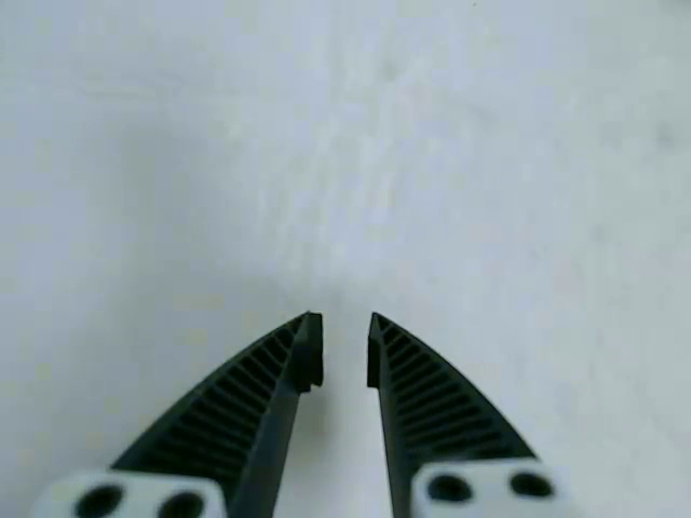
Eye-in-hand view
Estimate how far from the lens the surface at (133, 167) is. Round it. roughly 18 cm
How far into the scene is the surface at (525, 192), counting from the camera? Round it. roughly 15 cm
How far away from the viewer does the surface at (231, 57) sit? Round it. roughly 18 cm
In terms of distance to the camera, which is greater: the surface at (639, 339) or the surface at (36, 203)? the surface at (36, 203)
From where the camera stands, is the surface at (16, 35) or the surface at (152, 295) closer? the surface at (152, 295)
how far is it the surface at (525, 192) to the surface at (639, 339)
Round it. roughly 5 cm
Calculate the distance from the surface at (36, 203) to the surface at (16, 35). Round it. roughly 8 cm
